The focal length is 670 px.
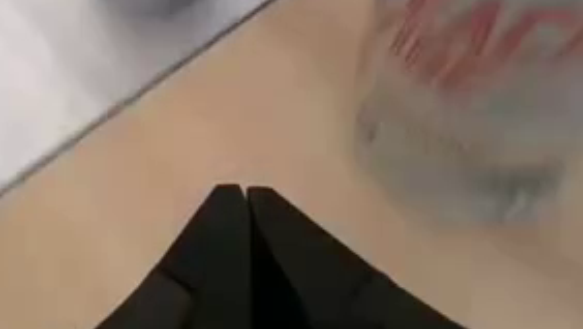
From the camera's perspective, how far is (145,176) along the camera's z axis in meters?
0.182

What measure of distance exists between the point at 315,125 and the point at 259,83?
0.021 m

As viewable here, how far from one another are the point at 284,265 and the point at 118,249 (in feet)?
0.340

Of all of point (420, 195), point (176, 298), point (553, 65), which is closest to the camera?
point (176, 298)

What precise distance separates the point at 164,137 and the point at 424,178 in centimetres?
7.1

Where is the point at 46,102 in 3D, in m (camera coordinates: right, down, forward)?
(-0.095, -0.024, 0.248)

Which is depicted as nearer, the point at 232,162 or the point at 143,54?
the point at 232,162

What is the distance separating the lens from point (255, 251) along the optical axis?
3.52 inches

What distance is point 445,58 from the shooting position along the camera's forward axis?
0.403 ft

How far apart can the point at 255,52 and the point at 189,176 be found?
4.4cm

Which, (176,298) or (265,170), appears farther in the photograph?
(265,170)

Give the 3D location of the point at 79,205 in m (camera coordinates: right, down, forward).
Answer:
(-0.058, 0.011, 0.178)

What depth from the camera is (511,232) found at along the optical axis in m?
0.177

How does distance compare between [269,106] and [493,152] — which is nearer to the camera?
[493,152]

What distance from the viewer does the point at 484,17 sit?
10.9 cm

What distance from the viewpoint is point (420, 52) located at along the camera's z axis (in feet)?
0.417

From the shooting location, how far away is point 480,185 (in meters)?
0.158

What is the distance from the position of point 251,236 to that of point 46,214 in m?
0.107

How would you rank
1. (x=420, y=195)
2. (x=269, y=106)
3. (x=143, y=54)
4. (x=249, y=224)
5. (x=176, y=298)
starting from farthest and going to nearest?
1. (x=143, y=54)
2. (x=269, y=106)
3. (x=420, y=195)
4. (x=249, y=224)
5. (x=176, y=298)

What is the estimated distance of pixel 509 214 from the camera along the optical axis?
0.174 meters

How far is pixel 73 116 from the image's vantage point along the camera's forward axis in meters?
0.246

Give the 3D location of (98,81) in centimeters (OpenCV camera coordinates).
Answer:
(-7.6, -3.2, 25.4)

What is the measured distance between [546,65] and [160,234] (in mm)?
103
